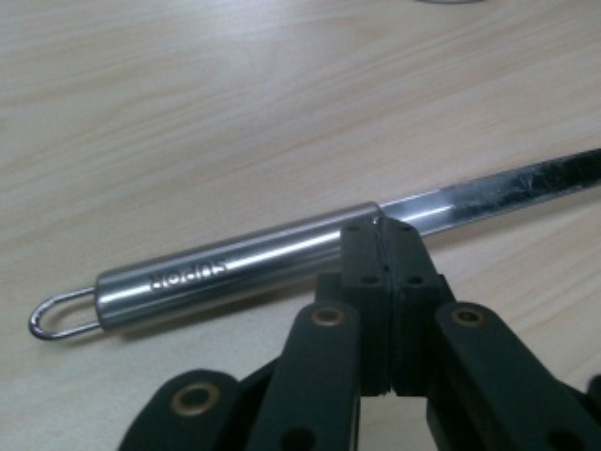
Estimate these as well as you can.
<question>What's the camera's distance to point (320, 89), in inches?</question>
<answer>7.9 inches.</answer>
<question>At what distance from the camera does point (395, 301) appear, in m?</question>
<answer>0.077 meters.</answer>
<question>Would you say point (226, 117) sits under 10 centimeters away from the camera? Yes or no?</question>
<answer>No.</answer>
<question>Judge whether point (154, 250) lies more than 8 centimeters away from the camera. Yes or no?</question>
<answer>Yes.</answer>
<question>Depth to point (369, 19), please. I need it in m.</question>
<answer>0.221 meters.</answer>
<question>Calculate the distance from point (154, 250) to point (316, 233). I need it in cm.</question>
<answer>6.4 centimeters.</answer>
